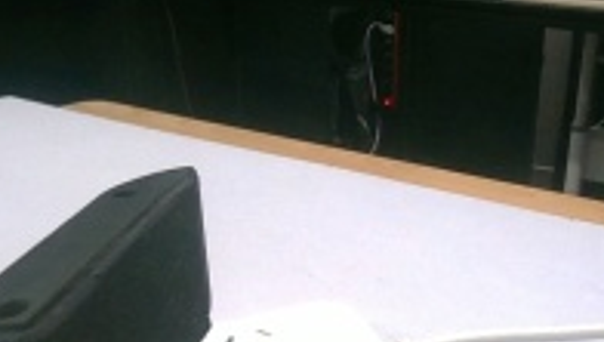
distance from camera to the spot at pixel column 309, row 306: 29.0 centimeters
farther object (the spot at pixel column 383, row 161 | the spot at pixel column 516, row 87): The spot at pixel column 516, row 87
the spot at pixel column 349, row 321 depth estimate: 27.8 centimeters
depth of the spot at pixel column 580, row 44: 182.6 centimeters
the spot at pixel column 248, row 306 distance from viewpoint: 35.0 centimeters
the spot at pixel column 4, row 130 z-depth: 64.3 centimeters
